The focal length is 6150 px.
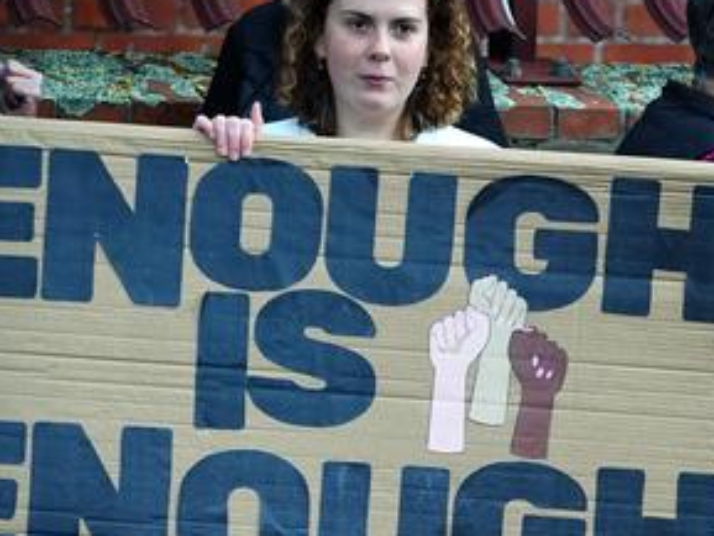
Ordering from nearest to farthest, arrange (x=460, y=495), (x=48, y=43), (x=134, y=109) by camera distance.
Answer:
1. (x=460, y=495)
2. (x=134, y=109)
3. (x=48, y=43)

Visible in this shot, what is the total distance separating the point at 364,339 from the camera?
27.1 ft

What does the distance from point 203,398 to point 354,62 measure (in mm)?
620

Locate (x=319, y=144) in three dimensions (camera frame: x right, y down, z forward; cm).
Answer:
(-5, -17, 825)

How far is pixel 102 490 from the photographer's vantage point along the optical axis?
325 inches

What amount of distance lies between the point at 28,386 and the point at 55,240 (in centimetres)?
20

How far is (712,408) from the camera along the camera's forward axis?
828cm

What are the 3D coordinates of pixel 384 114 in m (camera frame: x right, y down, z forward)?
(0.04, -0.22, 8.67)

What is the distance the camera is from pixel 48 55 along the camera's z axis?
11.3 metres

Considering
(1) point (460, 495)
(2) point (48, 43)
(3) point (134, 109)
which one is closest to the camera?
(1) point (460, 495)

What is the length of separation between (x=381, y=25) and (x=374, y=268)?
0.48 metres

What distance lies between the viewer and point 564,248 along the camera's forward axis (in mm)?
8266

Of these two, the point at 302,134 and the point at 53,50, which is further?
the point at 53,50

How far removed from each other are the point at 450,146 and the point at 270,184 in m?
0.25

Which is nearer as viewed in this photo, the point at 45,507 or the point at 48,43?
the point at 45,507

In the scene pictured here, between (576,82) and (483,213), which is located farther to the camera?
(576,82)

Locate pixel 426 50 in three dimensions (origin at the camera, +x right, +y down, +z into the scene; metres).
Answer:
(0.10, -0.31, 8.76)

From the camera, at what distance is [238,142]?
27.0 ft

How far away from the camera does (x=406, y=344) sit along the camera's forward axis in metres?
8.25

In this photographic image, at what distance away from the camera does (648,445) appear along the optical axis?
8.26 meters

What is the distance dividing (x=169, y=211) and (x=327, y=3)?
61 centimetres

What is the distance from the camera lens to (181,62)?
11.4 meters

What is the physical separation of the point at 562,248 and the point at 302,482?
470 millimetres
